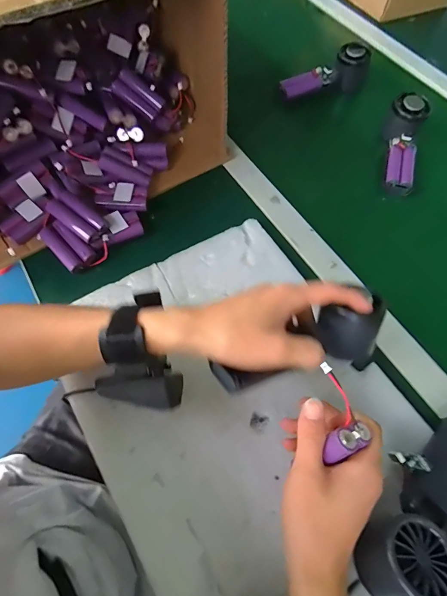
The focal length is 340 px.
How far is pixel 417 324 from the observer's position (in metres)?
0.62

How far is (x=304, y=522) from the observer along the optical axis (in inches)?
9.31

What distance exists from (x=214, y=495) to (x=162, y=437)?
0.07m

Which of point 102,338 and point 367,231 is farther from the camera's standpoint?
point 367,231

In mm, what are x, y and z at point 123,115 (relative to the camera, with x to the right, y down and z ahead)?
(-126, -229, 431)

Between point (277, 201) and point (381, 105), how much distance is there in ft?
1.05

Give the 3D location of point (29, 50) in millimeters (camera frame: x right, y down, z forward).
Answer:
(-261, -332, 460)

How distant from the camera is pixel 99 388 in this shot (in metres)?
0.30

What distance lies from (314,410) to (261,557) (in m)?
0.14

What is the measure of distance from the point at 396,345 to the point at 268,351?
0.20 m

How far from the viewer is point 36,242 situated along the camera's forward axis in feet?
1.37

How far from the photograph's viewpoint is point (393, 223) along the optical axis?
62.9 centimetres

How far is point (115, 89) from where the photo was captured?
445mm

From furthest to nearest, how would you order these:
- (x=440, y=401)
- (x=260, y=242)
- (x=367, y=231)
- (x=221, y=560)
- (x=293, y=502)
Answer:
(x=367, y=231) > (x=260, y=242) > (x=440, y=401) > (x=221, y=560) > (x=293, y=502)

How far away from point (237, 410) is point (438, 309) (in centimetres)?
46.4

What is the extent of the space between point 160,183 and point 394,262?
1.457ft

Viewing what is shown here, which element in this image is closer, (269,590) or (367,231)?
(269,590)

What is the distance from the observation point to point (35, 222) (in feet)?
1.35

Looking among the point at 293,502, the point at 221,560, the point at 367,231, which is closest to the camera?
the point at 293,502

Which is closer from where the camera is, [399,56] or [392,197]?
[392,197]

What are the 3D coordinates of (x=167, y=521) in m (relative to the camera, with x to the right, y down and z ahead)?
(-0.048, 0.191, 0.292)

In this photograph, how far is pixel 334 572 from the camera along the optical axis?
22.5 centimetres

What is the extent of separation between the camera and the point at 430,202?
0.61 meters
